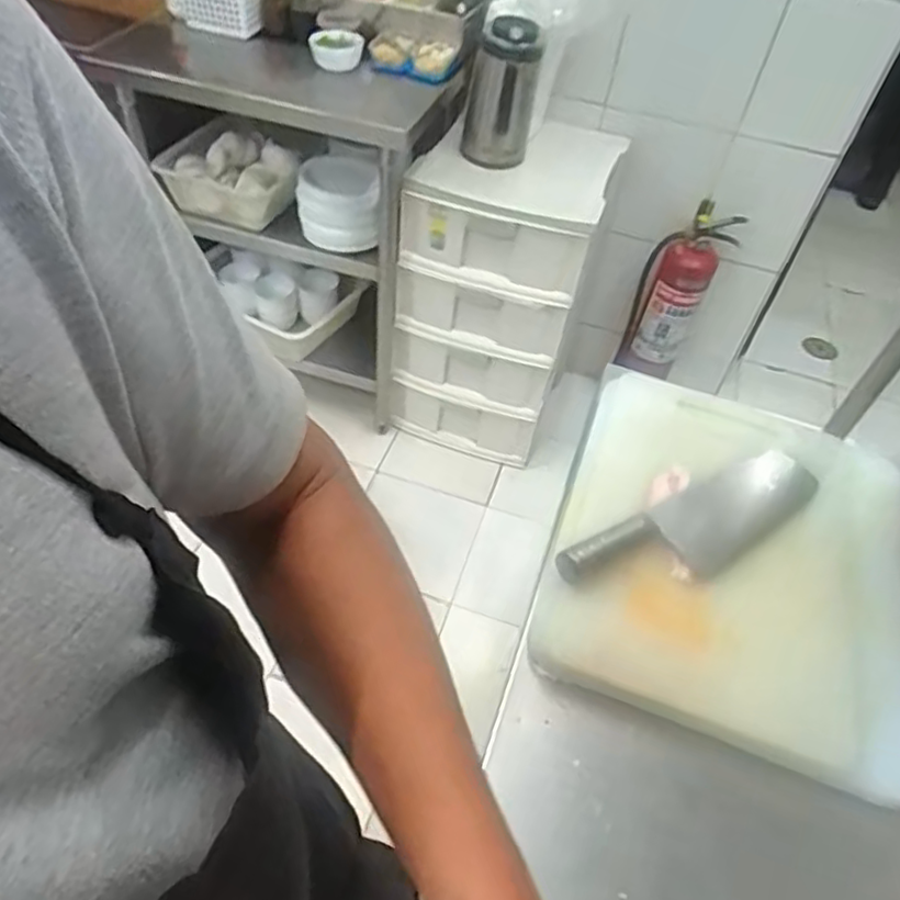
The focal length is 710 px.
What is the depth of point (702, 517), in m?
0.667
